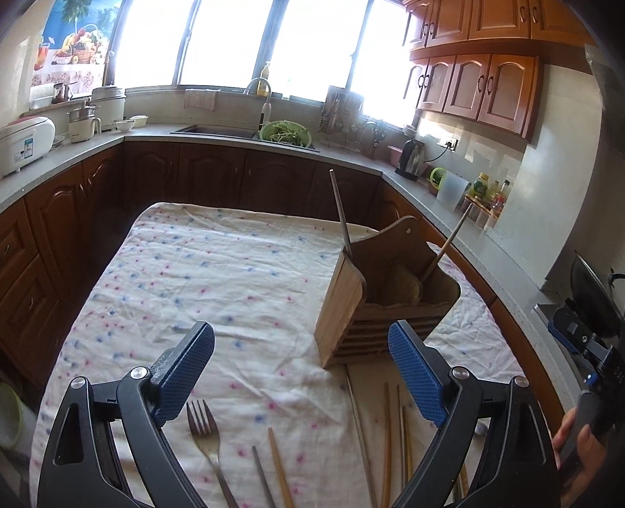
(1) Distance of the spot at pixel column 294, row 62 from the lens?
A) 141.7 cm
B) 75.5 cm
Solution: A
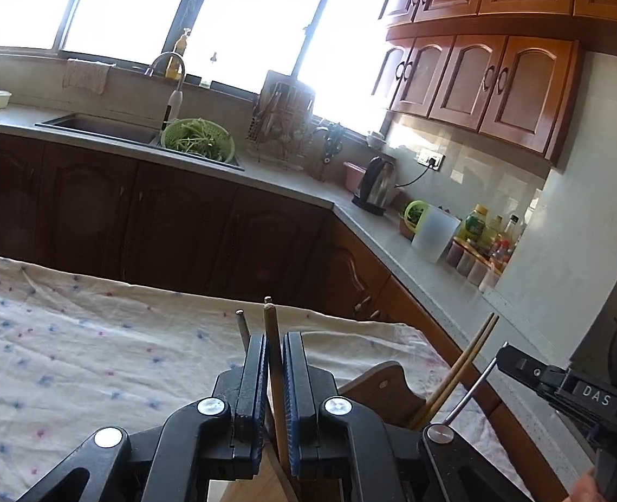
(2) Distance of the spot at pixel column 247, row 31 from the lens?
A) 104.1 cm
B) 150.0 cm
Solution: B
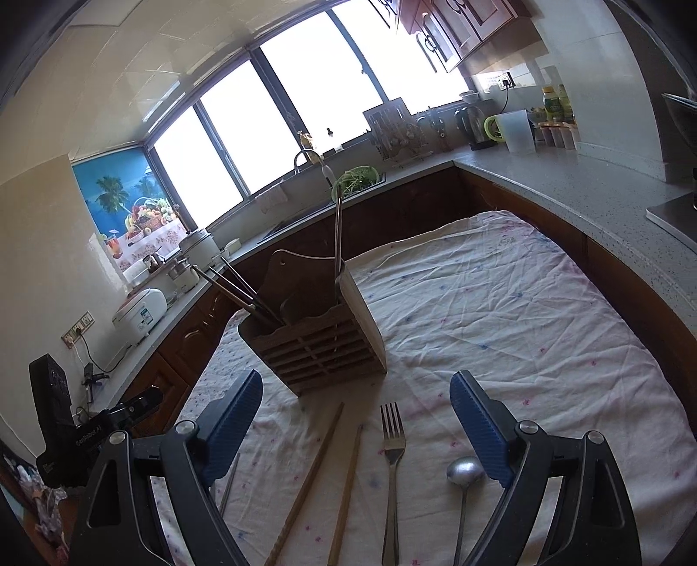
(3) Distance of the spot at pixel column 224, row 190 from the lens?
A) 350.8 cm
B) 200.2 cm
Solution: B
